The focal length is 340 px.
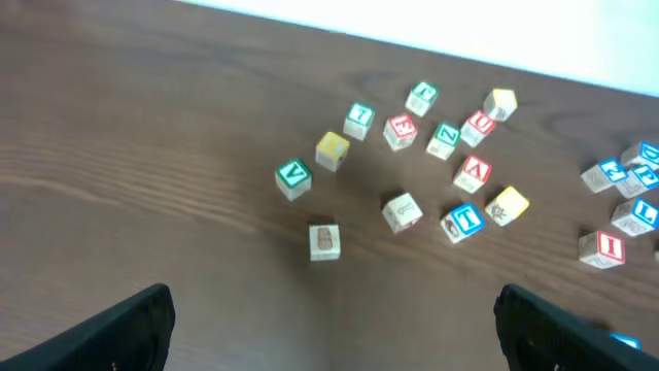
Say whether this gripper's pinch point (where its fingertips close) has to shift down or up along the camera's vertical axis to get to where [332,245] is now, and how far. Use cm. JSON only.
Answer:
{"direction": "down", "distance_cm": 2.7}

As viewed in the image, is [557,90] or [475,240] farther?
[557,90]

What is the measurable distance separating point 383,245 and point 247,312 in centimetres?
16.1

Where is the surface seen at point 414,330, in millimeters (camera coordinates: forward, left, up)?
(341, -85, -147)

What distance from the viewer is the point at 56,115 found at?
41.5 centimetres

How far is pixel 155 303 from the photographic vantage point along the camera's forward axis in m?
0.087

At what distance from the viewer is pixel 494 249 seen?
1.277ft

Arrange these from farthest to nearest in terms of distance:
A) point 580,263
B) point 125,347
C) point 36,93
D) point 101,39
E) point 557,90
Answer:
point 557,90
point 101,39
point 36,93
point 580,263
point 125,347

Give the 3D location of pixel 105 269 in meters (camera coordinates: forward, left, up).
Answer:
(0.339, 0.231, -0.085)

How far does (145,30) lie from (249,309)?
1.436ft

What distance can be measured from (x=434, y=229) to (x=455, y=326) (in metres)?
0.106

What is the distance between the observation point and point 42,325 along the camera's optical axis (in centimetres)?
31.2

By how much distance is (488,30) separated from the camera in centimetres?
49.2

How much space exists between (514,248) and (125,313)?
1.359 ft

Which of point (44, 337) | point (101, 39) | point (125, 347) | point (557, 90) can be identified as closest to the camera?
point (125, 347)

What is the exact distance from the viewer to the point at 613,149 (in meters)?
0.475

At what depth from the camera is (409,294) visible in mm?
357

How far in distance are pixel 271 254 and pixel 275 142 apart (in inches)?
5.67

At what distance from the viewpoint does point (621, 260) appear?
366 mm

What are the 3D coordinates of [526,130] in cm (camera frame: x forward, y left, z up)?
(47.6, -27.9, 8.0)

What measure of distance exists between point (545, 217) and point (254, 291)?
0.360 m

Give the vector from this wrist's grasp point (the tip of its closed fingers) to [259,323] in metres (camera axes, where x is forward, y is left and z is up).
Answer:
(0.236, 0.070, -0.102)

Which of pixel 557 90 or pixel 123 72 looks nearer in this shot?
pixel 123 72

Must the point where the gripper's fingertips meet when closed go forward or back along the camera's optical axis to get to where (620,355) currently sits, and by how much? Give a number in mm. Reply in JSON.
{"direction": "back", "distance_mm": 37}

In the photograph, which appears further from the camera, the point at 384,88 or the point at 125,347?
the point at 384,88

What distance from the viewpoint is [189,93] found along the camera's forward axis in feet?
1.479

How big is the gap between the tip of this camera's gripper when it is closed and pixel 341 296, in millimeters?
267
